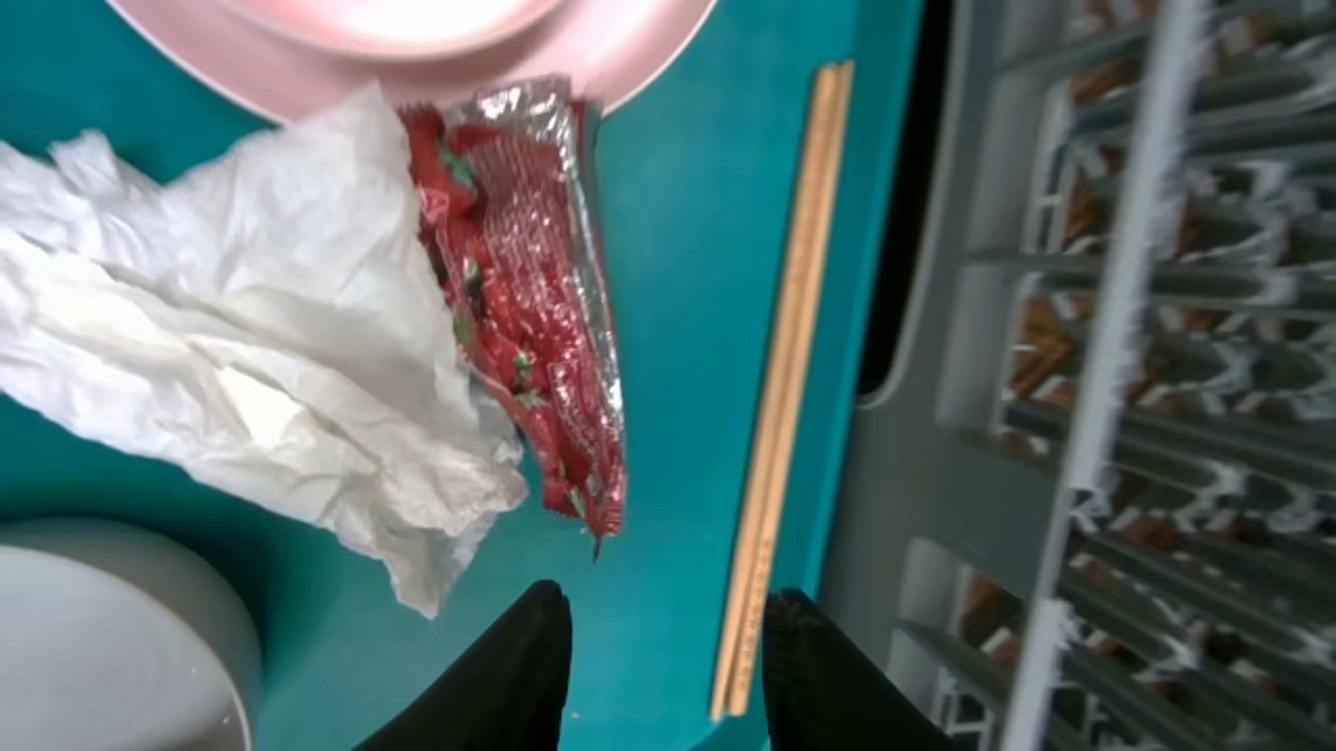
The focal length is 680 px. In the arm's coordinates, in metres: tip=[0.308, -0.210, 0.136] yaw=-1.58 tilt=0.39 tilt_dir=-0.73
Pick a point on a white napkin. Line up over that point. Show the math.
White napkin: pixel (230, 341)
Spot straight below the gripper: (572, 440)
Gap right in the picture ≈ -0.086 m
Gap up in the picture ≈ 0.028 m
Picture right, in the arm's axes = (cos(yaw), sin(yaw)) = (cos(-1.58), sin(-1.58)) = (-0.009, -1.000)
Picture up, in the arm's axes = (-sin(yaw), cos(yaw)) = (1.000, -0.009)
Move = gap right · picture right + gap up · picture up = -0.086 · (-0.009, -1.000) + 0.028 · (1.000, -0.009) = (0.029, 0.086) m
New position = tip + move = (0.308, -0.210) + (0.029, 0.086) = (0.337, -0.124) m
Length of the move = √(0.029² + 0.086²) = 0.091 m
Lined up before moving (within 0.02 m)? 0.091 ≥ 0.02, so no
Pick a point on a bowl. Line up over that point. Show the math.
Bowl: pixel (128, 635)
Spot straight below the gripper: (572, 440)
Gap right in the picture ≈ -0.128 m
Gap up in the picture ≈ -0.060 m
Picture right, in the arm's axes = (cos(yaw), sin(yaw)) = (cos(-1.58), sin(-1.58)) = (-0.009, -1.000)
Picture up, in the arm's axes = (-sin(yaw), cos(yaw)) = (1.000, -0.009)
Move = gap right · picture right + gap up · picture up = -0.128 · (-0.009, -1.000) + (-0.060) · (1.000, -0.009) = (-0.059, 0.129) m
New position = tip + move = (0.308, -0.210) + (-0.059, 0.129) = (0.249, -0.081) m
Length of the move = √((-0.059)² + 0.129²) = 0.142 m
Lined up before moving (within 0.02 m)? 0.142 ≥ 0.02, so no
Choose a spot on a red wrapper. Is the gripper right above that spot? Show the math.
Red wrapper: pixel (504, 147)
Spot straight below the gripper: (572, 440)
Gap right in the picture ≈ -0.017 m
Gap up in the picture ≈ 0.077 m
Picture right, in the arm's axes = (cos(yaw), sin(yaw)) = (cos(-1.58), sin(-1.58)) = (-0.009, -1.000)
Picture up, in the arm's axes = (-sin(yaw), cos(yaw)) = (1.000, -0.009)
Move = gap right · picture right + gap up · picture up = -0.017 · (-0.009, -1.000) + 0.077 · (1.000, -0.009) = (0.077, 0.016) m
New position = tip + move = (0.308, -0.210) + (0.077, 0.016) = (0.385, -0.194) m
Length of the move = √(0.077² + 0.016²) = 0.079 m
Lined up (within 0.02 m)? 0.079 ≥ 0.02, so no
